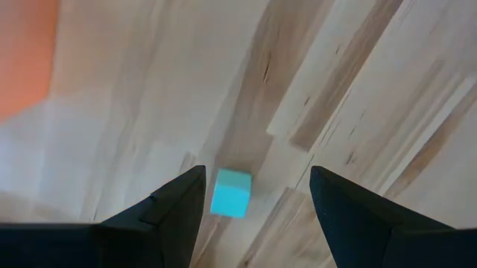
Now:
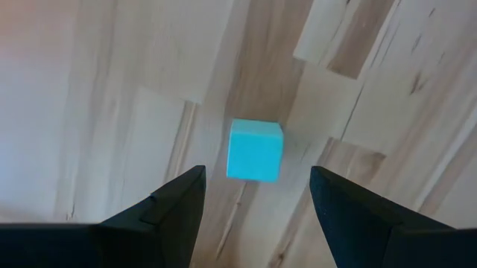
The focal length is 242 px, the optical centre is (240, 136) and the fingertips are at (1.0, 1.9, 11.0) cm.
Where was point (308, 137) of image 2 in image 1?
[270, 186]
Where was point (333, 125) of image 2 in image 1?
[290, 179]
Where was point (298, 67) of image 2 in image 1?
[269, 139]
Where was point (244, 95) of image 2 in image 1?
[229, 153]
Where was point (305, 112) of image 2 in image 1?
[271, 169]
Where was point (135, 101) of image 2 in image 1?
[149, 148]
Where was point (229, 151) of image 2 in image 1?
[214, 191]
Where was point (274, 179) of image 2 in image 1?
[243, 214]
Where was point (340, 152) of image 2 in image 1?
[294, 198]
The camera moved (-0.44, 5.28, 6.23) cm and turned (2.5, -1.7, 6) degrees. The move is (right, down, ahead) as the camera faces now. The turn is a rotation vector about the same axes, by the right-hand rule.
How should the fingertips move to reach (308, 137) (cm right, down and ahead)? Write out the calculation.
In image 1: (270, 186)
Lens distortion: small
Without the rotation = (270, 186) rotated by (-2.5, 1.7, -6) degrees = (283, 193)
Shift in y = 193 - 137 = 56 px
Pixels from centre = 193 - 136 = 57 px
Depth = (focal length × move down - pixels from centre × move ahead) / shift = (242 × 5.28 - 57 × 6.23) / 56 = (1277.76 - 355.11) / 56 = 922.65 / 56 = 16.5 cm
Right of the camera = (x - centre x) × depth / focal length = (308 - 240) × 16.5 / 242 = 4.6 cm
Down from the camera = (y - centre y) × depth / focal length = (137 - 136) × 16.5 / 242 = 0.1 cm
Offset = (right, down, depth) - fingertips = (4.6, 0.1, 16.5) - (1.0, 1.9, 11.0) = (3.6, -1.8, 5.5) cm
Between the fingers? no
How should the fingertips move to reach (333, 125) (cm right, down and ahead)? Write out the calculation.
In image 1: (290, 179)
Lens distortion: small
Without the rotation = (290, 179) rotated by (-2.5, 1.7, -6) degrees = (303, 184)
Shift in y = 184 - 125 = 59 px
Pixels from centre = 184 - 136 = 48 px
Depth = (focal length × move down - pixels from centre × move ahead) / shift = (242 × 5.28 - 48 × 6.23) / 59 = (1277.76 - 299.04) / 59 = 978.72 / 59 = 16.6 cm
Right of the camera = (x - centre x) × depth / focal length = (333 - 240) × 16.6 / 242 = 6.4 cm
Down from the camera = (y - centre y) × depth / focal length = (125 - 136) × 16.6 / 242 = -0.8 cm
Offset = (right, down, depth) - fingertips = (6.4, -0.8, 16.6) - (1.0, 1.9, 11.0) = (5.4, -2.7, 5.6) cm
Between the fingers? no
